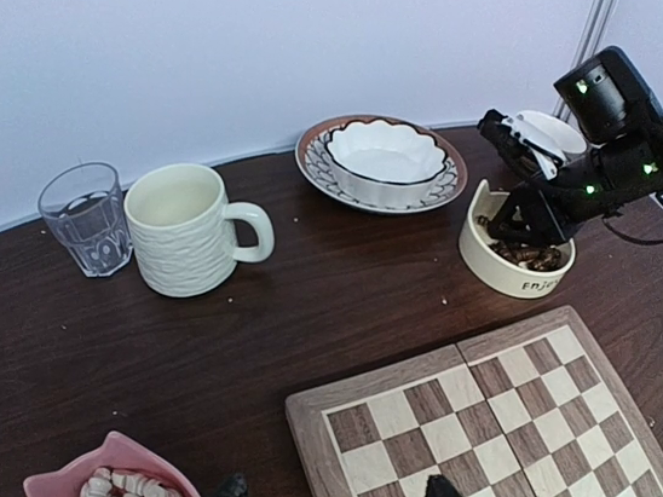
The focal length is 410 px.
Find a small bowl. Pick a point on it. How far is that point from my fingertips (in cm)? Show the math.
Where the fingertips would meet: pixel (337, 495), depth ≈ 9.3 cm
Small bowl: pixel (387, 163), depth ≈ 48.7 cm
Ahead = object depth - fingertip depth = 48.7 - 9.3 = 39.4 cm
Right of the fingertips ≈ 6.7 cm
Down from the fingertips ≈ -20.2 cm
Total distance = √(ahead² + right² + down²) = √(39.4² + 6.7² + (-20.2)²) = 44.8 cm
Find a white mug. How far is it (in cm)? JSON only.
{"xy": [196, 244], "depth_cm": 32.2}
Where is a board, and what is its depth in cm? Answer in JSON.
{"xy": [522, 411], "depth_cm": 28.3}
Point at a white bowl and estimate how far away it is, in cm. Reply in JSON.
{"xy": [513, 281], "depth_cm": 37.4}
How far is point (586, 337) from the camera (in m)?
0.331
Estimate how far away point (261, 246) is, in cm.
35.7
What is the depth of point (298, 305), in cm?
36.6
